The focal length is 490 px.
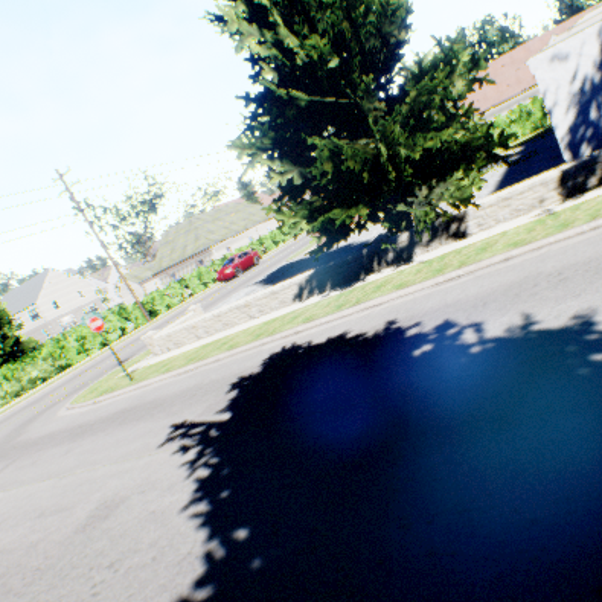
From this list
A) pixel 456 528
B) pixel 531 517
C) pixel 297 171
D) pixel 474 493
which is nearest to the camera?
pixel 531 517

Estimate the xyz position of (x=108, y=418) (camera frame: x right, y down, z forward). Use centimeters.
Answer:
(-483, 305, 1346)

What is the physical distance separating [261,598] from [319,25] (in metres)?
11.9

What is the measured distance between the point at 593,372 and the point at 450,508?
1955 millimetres

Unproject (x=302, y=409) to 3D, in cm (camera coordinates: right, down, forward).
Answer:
(6, 160, 722)

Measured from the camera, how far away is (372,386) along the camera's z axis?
6674 mm

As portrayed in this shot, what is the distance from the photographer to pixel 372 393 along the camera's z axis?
21.1ft

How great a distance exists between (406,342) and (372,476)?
3273 mm

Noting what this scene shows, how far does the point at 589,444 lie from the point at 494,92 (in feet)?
181

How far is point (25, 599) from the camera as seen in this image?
616 centimetres

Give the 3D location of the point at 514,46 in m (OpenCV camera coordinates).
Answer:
(26.21, -31.13, 56.75)

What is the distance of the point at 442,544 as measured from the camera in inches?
134

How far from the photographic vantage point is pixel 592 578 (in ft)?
8.42

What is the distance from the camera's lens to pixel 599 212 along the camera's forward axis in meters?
8.47

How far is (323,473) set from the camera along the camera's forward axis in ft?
17.1

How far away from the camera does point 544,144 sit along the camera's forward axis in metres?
25.1

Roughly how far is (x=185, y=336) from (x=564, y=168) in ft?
43.6

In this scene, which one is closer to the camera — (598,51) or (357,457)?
(357,457)

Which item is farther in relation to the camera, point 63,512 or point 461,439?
point 63,512

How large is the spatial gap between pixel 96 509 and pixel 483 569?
636 cm

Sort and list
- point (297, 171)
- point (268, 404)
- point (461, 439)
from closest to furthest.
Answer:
point (461, 439)
point (268, 404)
point (297, 171)

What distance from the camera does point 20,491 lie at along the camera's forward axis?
1090 centimetres

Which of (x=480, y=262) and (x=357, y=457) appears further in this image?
(x=480, y=262)
